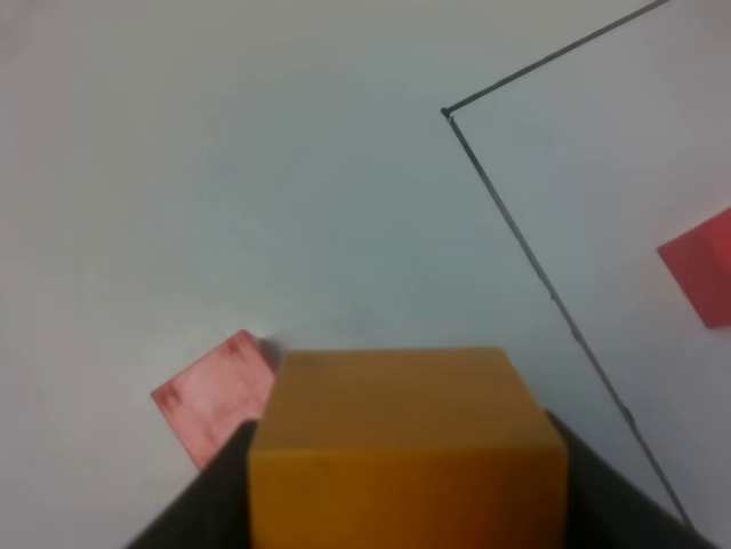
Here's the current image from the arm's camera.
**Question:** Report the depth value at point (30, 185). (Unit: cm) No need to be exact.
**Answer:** 30 cm.

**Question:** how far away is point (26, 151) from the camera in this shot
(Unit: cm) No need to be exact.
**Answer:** 30 cm.

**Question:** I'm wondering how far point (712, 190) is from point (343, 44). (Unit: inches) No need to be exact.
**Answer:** 7 in.

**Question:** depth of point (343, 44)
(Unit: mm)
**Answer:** 309 mm.

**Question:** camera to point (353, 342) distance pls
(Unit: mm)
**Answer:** 285 mm.

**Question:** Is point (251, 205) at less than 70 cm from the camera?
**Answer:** Yes.

